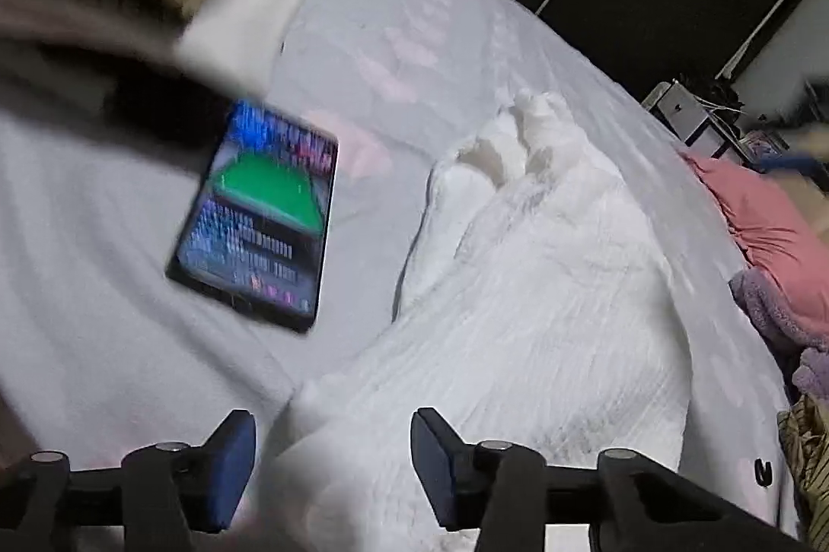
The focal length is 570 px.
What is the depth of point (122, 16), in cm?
24.2
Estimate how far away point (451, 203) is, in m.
0.385
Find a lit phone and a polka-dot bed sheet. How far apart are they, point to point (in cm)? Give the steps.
Lit phone: at (263, 217), depth ≈ 28.9 cm
Polka-dot bed sheet: at (46, 312), depth ≈ 20.4 cm
Gap across the image ≈ 9.0 cm
Depth gap = 28.9 − 20.4 = 8.5 cm
Straight-line distance = √(gap across the image² + depth gap²) = √(9.0² + 8.5²) = 12.4 cm
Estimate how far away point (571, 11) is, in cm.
223.0
